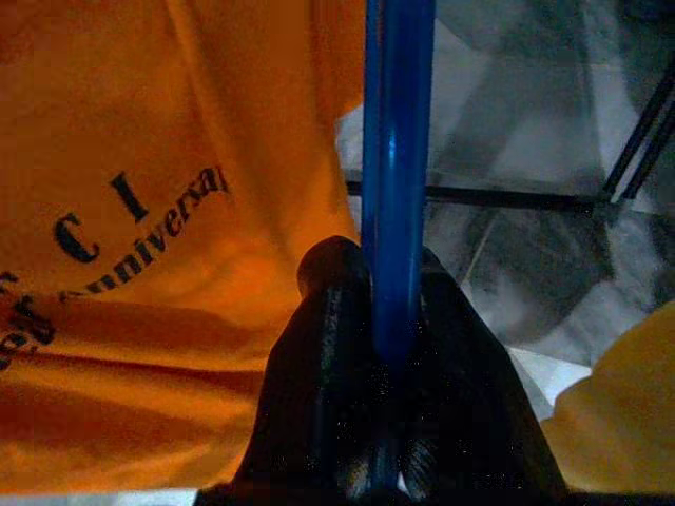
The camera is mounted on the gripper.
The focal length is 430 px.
How far off is point (509, 256) from whoever took this picture in centimeters? 71.1
Say the depth of point (633, 59). Measure in centimeters. 79.4
Point (548, 387) and point (418, 479): which one is nearer to the camera? point (418, 479)
What's the distance between point (418, 479) and point (633, 59) in centimeters? 98.9
So how far away from us is point (495, 259) in this picture in centimeters? 71.3
